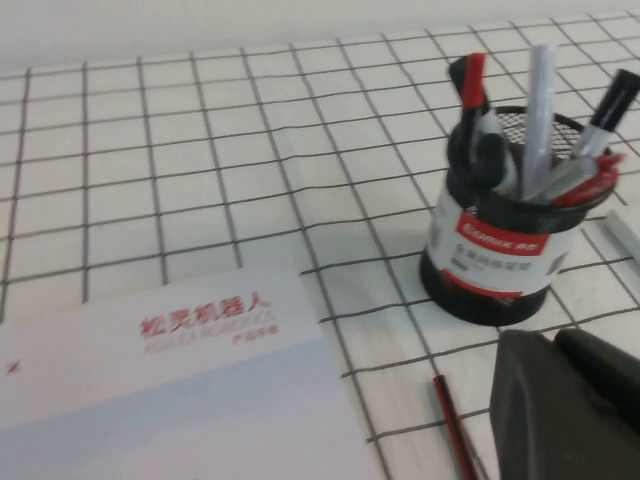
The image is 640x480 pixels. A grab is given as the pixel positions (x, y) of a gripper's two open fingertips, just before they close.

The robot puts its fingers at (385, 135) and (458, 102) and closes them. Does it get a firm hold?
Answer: No

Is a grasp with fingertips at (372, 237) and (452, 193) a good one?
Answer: No

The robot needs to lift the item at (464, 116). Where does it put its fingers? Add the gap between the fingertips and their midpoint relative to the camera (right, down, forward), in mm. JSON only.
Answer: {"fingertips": [[548, 168], [610, 213]], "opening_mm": 39, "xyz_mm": [129, -28, 298]}

